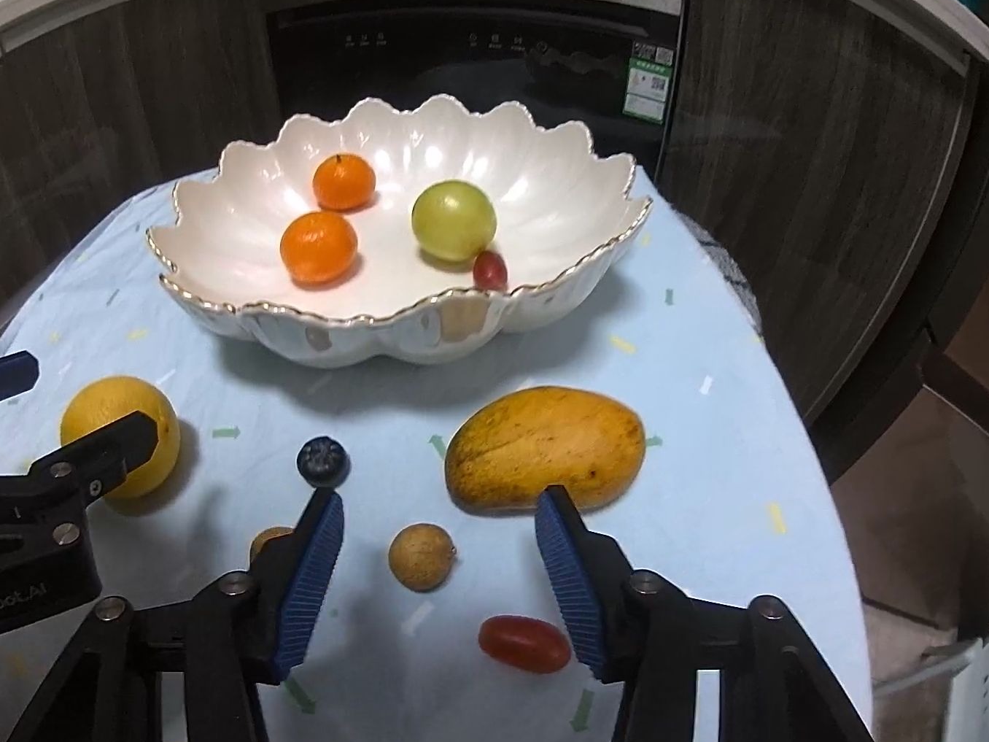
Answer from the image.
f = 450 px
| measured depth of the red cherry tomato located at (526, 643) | 4.8 in. |
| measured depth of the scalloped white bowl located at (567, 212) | 10.7 in. |
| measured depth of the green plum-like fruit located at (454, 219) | 9.3 in. |
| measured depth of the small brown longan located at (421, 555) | 5.5 in. |
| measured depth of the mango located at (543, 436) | 6.0 in. |
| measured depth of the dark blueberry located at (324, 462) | 6.9 in. |
